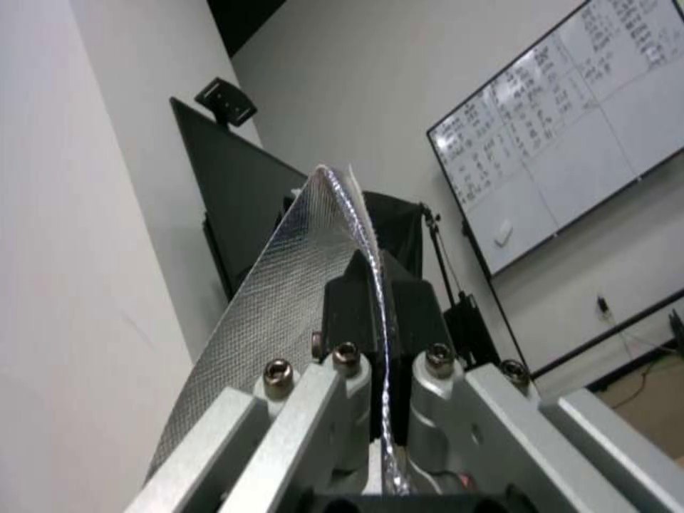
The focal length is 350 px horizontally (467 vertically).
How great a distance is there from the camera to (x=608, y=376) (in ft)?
8.08

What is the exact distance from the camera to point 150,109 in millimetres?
1094

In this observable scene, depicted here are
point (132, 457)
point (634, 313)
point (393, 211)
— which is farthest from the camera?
point (634, 313)

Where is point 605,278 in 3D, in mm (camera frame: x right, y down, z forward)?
(1863, 86, 2470)

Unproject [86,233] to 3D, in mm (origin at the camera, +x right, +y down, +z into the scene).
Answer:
(-723, -62, 954)

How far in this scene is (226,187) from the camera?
2.962 feet

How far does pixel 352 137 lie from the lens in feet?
9.40

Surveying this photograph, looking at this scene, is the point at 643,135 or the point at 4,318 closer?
the point at 4,318

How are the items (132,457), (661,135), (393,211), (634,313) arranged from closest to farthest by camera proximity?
(132,457) < (393,211) < (661,135) < (634,313)

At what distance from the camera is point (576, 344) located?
2531 mm

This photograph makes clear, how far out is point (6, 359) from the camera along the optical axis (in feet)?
3.41

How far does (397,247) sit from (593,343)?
1957mm

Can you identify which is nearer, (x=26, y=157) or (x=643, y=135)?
(x=26, y=157)

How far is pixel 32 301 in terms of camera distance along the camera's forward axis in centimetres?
101.1

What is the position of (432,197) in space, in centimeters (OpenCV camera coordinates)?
(67.8, -38.0, 269.3)

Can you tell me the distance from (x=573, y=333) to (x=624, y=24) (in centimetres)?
154.9

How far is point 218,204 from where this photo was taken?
83.5 cm

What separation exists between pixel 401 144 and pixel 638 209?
66.54 inches

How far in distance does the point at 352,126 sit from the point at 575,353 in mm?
2098

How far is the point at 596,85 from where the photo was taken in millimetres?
2148

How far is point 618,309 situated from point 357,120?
2.20m

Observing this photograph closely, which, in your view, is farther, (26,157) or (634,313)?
(634,313)

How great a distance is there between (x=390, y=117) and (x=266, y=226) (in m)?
1.98
